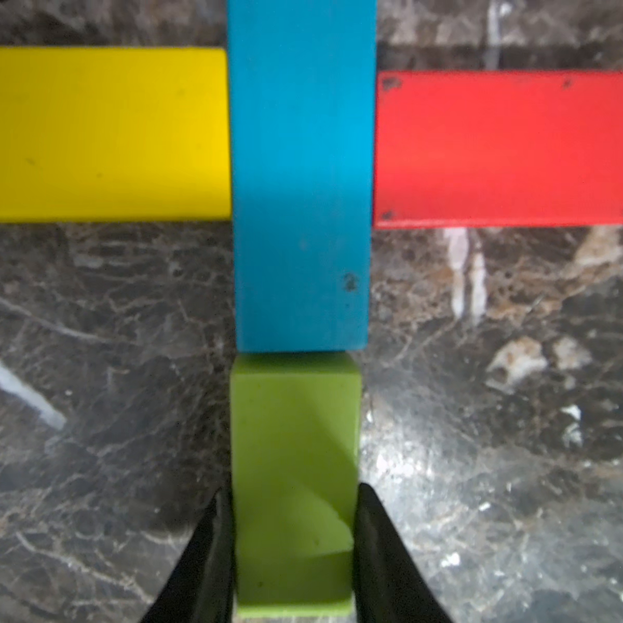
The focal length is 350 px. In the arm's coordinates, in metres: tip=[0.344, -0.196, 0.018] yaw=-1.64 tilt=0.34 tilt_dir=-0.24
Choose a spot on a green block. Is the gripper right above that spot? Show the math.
Green block: at (296, 410)
Where the gripper would land: (287, 499)
Gap right in the image ≈ 0.002 m
Gap up in the image ≈ 0.029 m
Image right, in the arm's axes = (cos(yaw), sin(yaw)) = (cos(-1.64), sin(-1.64)) = (-0.069, -0.998)
Image up, in the arm's axes = (-sin(yaw), cos(yaw)) = (0.998, -0.069)
Move = gap right * image right + gap up * image up = 0.002 * (-0.069, -0.998) + 0.029 * (0.998, -0.069) = (0.029, -0.004) m
New position = tip + move = (0.344, -0.196) + (0.029, -0.004) = (0.373, -0.200) m
Length of the move = sqrt(0.029^2 + (-0.004)^2) = 0.029 m
Lined up (within 0.02 m)? 0.029 >= 0.02, so no
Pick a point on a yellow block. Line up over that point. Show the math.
Yellow block: at (72, 135)
Where the gripper would land: (287, 499)
Gap right in the image ≈ -0.042 m
Gap up in the image ≈ 0.084 m
Image right, in the arm's axes = (cos(yaw), sin(yaw)) = (cos(-1.64), sin(-1.64)) = (-0.069, -0.998)
Image up, in the arm's axes = (-sin(yaw), cos(yaw)) = (0.998, -0.069)
Move = gap right * image right + gap up * image up = -0.042 * (-0.069, -0.998) + 0.084 * (0.998, -0.069) = (0.087, 0.036) m
New position = tip + move = (0.344, -0.196) + (0.087, 0.036) = (0.431, -0.160) m
Length of the move = sqrt(0.087^2 + 0.036^2) = 0.094 m
Lined up before moving (within 0.02 m)? 0.094 >= 0.02, so no
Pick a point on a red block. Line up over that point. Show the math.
Red block: at (514, 148)
Where the gripper would land: (287, 499)
Gap right in the image ≈ 0.047 m
Gap up in the image ≈ 0.082 m
Image right, in the arm's axes = (cos(yaw), sin(yaw)) = (cos(-1.64), sin(-1.64)) = (-0.069, -0.998)
Image up, in the arm's axes = (-sin(yaw), cos(yaw)) = (0.998, -0.069)
Move = gap right * image right + gap up * image up = 0.047 * (-0.069, -0.998) + 0.082 * (0.998, -0.069) = (0.079, -0.053) m
New position = tip + move = (0.344, -0.196) + (0.079, -0.053) = (0.423, -0.249) m
Length of the move = sqrt(0.079^2 + (-0.053)^2) = 0.095 m
Lined up before moving (within 0.02 m)? 0.095 >= 0.02, so no
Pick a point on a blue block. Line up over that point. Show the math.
Blue block: at (301, 178)
Where the gripper would land: (287, 499)
Gap right in the image ≈ 0.003 m
Gap up in the image ≈ 0.076 m
Image right, in the arm's axes = (cos(yaw), sin(yaw)) = (cos(-1.64), sin(-1.64)) = (-0.069, -0.998)
Image up, in the arm's axes = (-sin(yaw), cos(yaw)) = (0.998, -0.069)
Move = gap right * image right + gap up * image up = 0.003 * (-0.069, -0.998) + 0.076 * (0.998, -0.069) = (0.076, -0.008) m
New position = tip + move = (0.344, -0.196) + (0.076, -0.008) = (0.420, -0.204) m
Length of the move = sqrt(0.076^2 + (-0.008)^2) = 0.076 m
Lined up before moving (within 0.02 m)? 0.076 >= 0.02, so no
